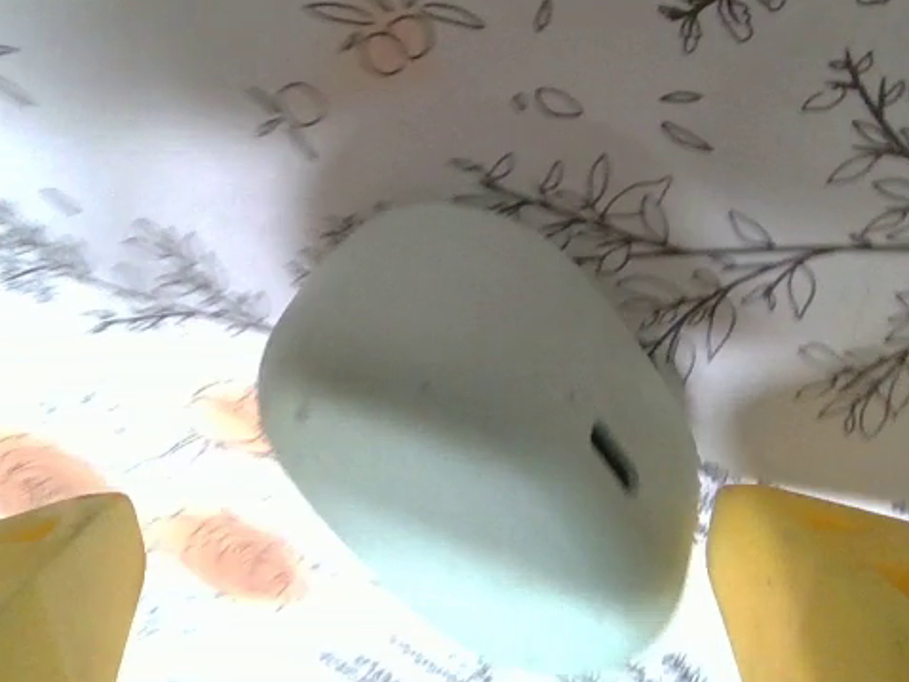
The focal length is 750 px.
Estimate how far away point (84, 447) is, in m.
0.138
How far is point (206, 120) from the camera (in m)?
0.095
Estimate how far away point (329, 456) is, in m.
0.083
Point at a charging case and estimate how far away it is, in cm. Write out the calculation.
Pixel: (478, 517)
Endpoints: (329, 253), (664, 627)
Size in the image = √((664 − 329)² + (627 − 253)²) = 502 px
Actual size ≈ 5.7 cm
Depth = focal length × actual size / size in the image = 750 × 5.7 / 502 = 8.5 cm
